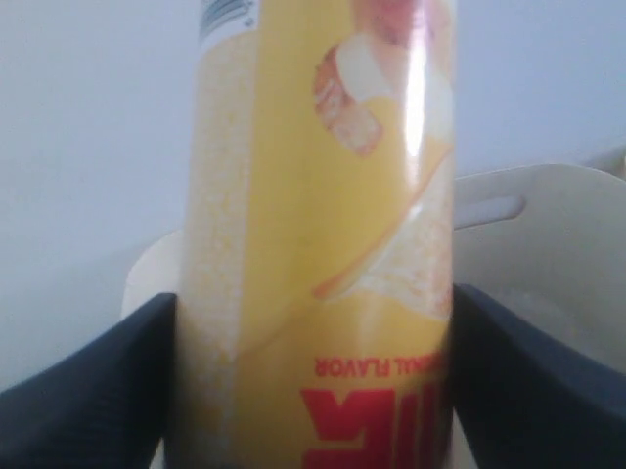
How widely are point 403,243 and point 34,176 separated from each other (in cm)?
25.7

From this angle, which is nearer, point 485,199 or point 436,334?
point 436,334

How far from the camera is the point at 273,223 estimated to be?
88mm

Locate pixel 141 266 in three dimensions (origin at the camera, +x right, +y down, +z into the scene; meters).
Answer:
(-0.108, 0.034, 0.309)

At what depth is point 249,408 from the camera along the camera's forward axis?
6.5cm

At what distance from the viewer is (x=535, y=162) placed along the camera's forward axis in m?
0.389

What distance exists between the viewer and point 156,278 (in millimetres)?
318

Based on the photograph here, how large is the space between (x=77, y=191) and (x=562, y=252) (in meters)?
0.364

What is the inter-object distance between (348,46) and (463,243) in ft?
1.111

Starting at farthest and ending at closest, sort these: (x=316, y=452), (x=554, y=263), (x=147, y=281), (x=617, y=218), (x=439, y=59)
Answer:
1. (x=554, y=263)
2. (x=617, y=218)
3. (x=147, y=281)
4. (x=439, y=59)
5. (x=316, y=452)

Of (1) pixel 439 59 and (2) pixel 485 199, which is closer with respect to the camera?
(1) pixel 439 59

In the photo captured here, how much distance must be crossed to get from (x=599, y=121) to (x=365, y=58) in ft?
1.177

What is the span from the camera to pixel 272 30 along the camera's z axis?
0.092m

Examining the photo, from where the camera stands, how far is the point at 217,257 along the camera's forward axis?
0.302 feet

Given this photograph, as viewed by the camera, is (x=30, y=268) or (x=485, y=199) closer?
(x=30, y=268)

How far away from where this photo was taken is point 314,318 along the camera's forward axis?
8.4 centimetres

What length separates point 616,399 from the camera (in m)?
0.068

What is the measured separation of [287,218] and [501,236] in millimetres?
362

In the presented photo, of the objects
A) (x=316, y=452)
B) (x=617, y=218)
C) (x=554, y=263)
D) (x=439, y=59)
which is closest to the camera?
(x=316, y=452)

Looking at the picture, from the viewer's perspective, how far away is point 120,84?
0.257m

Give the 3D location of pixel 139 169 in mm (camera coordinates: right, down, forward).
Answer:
(-104, -26, 293)

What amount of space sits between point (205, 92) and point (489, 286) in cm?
38.9

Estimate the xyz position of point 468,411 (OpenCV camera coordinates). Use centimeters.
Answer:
(3.3, 4.2, 10.1)
